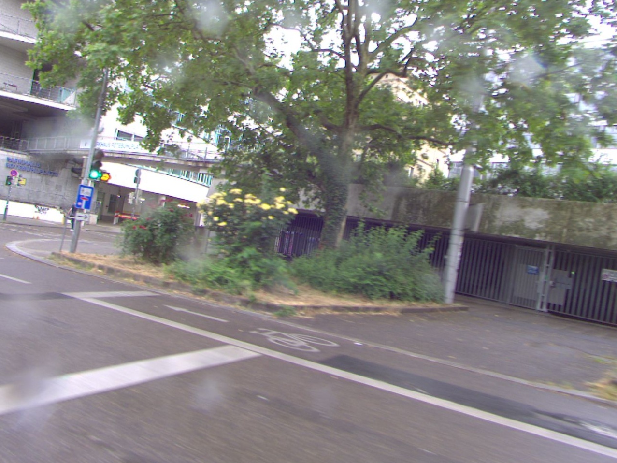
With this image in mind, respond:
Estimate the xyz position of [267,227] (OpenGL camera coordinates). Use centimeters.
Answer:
(-90, 9, -1061)

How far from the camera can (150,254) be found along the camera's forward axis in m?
13.2

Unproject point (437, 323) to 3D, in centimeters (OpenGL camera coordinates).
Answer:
(300, -205, -1105)

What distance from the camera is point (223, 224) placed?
10.7 metres

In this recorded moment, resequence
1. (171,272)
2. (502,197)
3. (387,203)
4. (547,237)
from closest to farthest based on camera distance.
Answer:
(171,272) < (547,237) < (502,197) < (387,203)

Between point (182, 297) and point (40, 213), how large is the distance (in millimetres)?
31550

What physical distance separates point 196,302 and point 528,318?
10766mm

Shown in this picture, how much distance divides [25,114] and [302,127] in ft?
122

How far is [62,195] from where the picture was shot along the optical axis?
125 feet

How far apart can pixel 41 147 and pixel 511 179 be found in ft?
132

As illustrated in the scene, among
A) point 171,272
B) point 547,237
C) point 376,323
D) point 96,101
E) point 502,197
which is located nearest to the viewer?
point 376,323

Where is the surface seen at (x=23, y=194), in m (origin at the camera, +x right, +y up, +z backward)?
(-22.40, 2.80, -37.53)

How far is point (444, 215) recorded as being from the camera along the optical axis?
1994 centimetres

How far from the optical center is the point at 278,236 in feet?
34.9

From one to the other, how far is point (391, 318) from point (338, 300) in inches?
50.7

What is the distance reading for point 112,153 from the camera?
99.5 feet

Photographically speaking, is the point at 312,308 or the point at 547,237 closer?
the point at 312,308

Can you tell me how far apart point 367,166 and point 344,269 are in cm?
799

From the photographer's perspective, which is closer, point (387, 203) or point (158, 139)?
point (158, 139)

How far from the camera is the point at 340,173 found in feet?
51.5

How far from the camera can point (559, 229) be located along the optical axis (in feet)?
56.1

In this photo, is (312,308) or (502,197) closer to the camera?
(312,308)

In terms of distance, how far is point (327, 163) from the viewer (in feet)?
52.0
